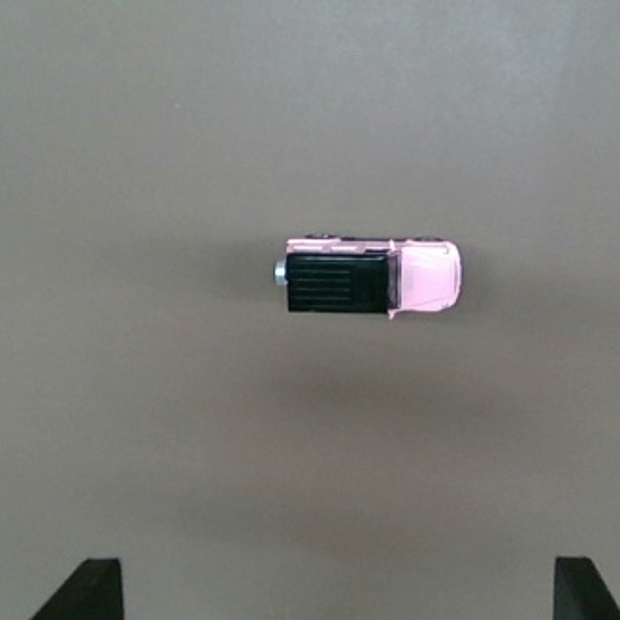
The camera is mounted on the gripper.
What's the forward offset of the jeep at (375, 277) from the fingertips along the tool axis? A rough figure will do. 14 inches
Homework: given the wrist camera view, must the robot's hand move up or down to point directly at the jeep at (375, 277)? Up
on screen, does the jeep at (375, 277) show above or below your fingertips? Above
